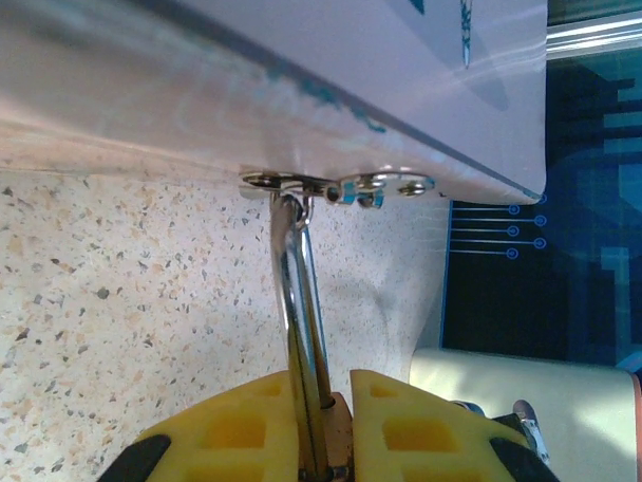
Quick one: the spot at pixel 140,279 or the spot at pixel 425,202, which is farther out from the camera? -> the spot at pixel 425,202
How far from the camera would you say the spot at pixel 277,341 is? A rough figure will do. -> 8 in
How far does the spot at pixel 545,304 lie from the point of view of this shot? A rough figure will do. -> 24 in
Between the spot at pixel 45,354 and the spot at pixel 367,184, what's closest to the camera? -> the spot at pixel 367,184
Estimate the true distance between the spot at pixel 425,202 and the spot at pixel 545,304. A rough figure will do. -> 11 in
What's the range from the camera to the spot at pixel 88,270? A rough figure will do. -> 5 in
